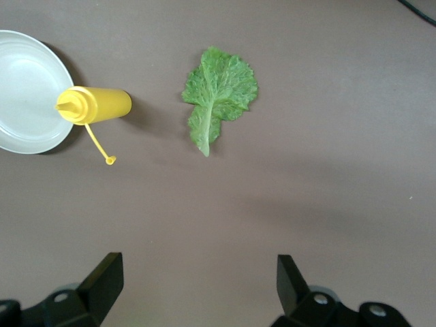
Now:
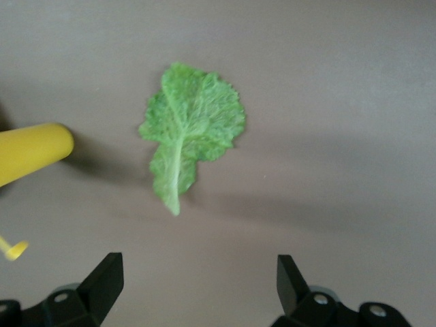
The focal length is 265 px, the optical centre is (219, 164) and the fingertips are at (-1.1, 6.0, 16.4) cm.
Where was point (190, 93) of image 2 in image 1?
[219, 69]
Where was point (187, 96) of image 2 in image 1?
[217, 71]
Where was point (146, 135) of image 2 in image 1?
[186, 98]
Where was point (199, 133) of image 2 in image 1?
[225, 97]
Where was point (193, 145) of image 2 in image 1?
[219, 108]
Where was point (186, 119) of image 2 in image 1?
[216, 87]
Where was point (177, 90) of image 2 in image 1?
[211, 66]
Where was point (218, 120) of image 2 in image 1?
[238, 89]
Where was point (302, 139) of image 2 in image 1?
[298, 105]
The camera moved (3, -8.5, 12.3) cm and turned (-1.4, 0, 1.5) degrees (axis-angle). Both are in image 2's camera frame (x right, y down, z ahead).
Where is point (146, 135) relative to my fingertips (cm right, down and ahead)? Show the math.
Same point in image 1: (186, 98)
Lens distortion: small
Corrected for the turn = (186, 98) rotated by (1.4, 0, -1.5) degrees = (184, 92)
Shift in y = 92 - 135 = -43 px
Pixels from centre = 92 - 164 = -72 px
Depth = (focal length * move down - pixels from centre * move ahead) / shift = (265 * (-8.5) - (-72) * 12.3) / (-43) = (-2252.5 - (-885.6)) / (-43) = -1366.9 / (-43) = 31.8 cm
Right of the camera = (x - centre x) * depth / focal length = (146 - 219) * 31.8 / 265 = -8.8 cm
Down from the camera = (y - centre y) * depth / focal length = (135 - 164) * 31.8 / 265 = -3.5 cm
From the fingertips = (right, down, depth) - fingertips = (-8.8, -3.5, 31.8) - (-1.1, 6.0, 16.4) = (-7.7, -9.5, 15.4) cm
If I closed now, would that point be between the fingertips? no
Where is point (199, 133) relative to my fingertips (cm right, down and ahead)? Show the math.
Same point in image 1: (225, 97)
Lens distortion: small
Corrected for the turn = (225, 97) rotated by (1.4, 0, -1.5) degrees = (223, 90)
Shift in y = 90 - 133 = -43 px
Pixels from centre = 90 - 164 = -74 px
Depth = (focal length * move down - pixels from centre * move ahead) / shift = (265 * (-8.5) - (-74) * 12.3) / (-43) = (-2252.5 - (-910.2)) / (-43) = -1342.3 / (-43) = 31.2 cm
Right of the camera = (x - centre x) * depth / focal length = (199 - 219) * 31.2 / 265 = -2.4 cm
Down from the camera = (y - centre y) * depth / focal length = (133 - 164) * 31.2 / 265 = -3.6 cm
From the fingertips = (right, down, depth) - fingertips = (-2.4, -3.6, 31.2) - (-1.1, 6.0, 16.4) = (-1.3, -9.6, 14.8) cm
If I closed now, would that point be between the fingertips? no
